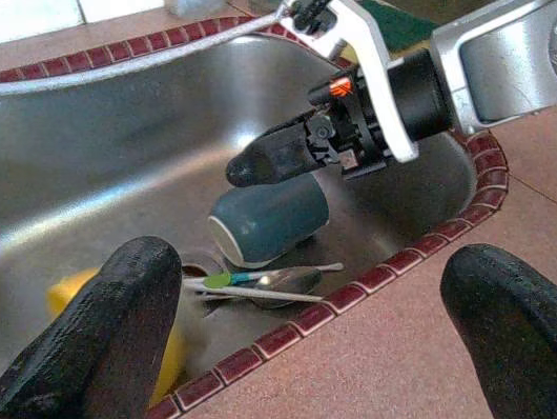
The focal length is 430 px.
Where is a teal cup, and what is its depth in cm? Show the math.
Position in the image: (269, 219)
Endpoints: (218, 244), (319, 187)
Size in the image = √((319 − 218)² + (244 − 187)²) = 116 px
Real size ≈ 10.6 cm
Depth = focal length × real size ÷ size in the image = 430 × 10.6 ÷ 116 = 39.3 cm
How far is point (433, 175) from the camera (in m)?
0.33
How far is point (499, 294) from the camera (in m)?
0.08
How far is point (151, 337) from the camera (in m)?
0.09
